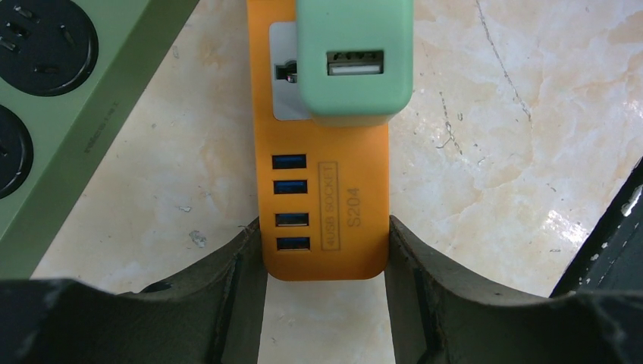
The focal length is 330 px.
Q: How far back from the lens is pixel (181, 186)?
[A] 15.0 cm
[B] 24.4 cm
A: [A]
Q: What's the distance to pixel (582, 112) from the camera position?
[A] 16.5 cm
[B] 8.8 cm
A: [A]
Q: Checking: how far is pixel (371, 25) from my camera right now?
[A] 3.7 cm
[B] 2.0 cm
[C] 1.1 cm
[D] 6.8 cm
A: [D]
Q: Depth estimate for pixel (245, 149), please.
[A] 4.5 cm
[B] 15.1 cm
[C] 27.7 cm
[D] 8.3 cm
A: [B]
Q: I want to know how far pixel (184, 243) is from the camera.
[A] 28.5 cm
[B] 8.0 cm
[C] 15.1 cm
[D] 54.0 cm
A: [C]
